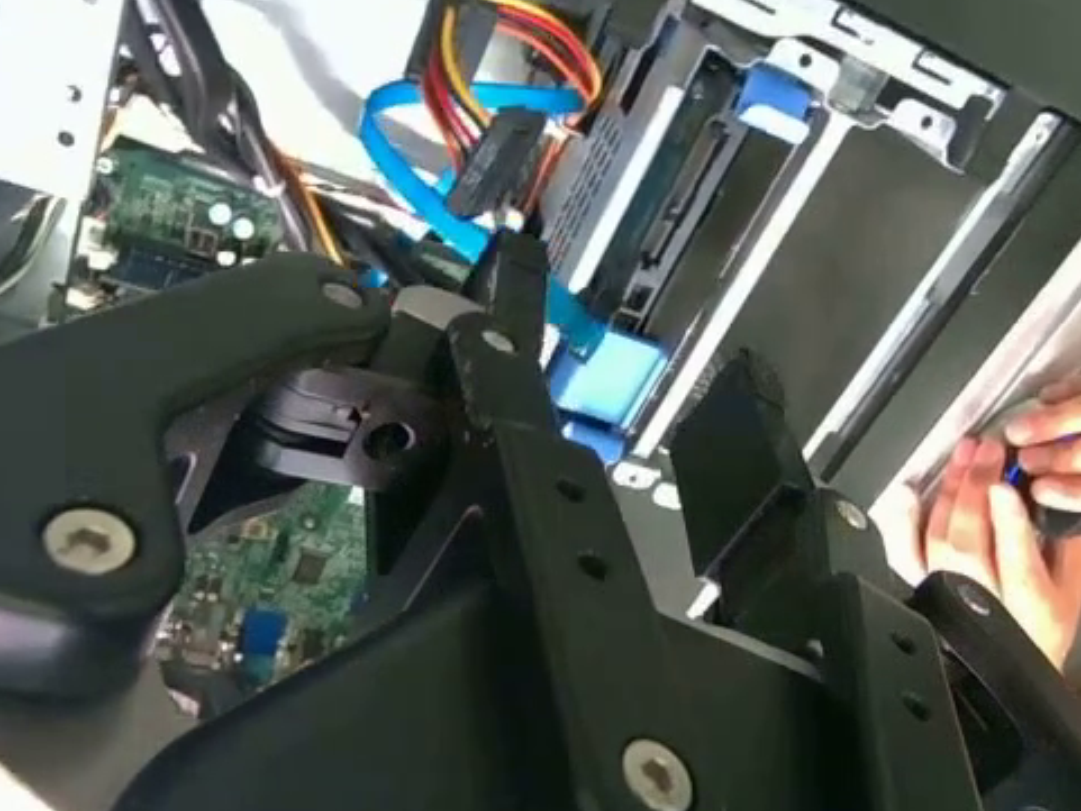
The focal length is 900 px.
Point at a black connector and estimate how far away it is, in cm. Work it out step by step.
Position in the image: (491, 176)
Opposite edges: (471, 214), (523, 109)
Size in the image = sqrt((523 - 471)**2 + (214 - 109)**2) = 117 px
Real size ~ 2.3 cm
Distance = focal length * real size / size in the image = 900 * 2.3 / 117 = 17.7 cm
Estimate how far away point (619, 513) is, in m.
0.09
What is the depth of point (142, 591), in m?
0.06
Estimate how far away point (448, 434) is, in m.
0.11
